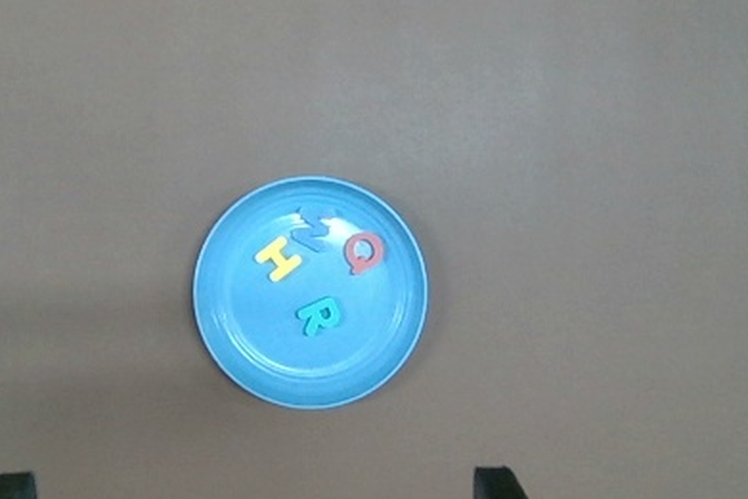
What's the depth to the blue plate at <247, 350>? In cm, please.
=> 64.2 centimetres
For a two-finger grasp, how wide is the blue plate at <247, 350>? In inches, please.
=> 7.8 inches
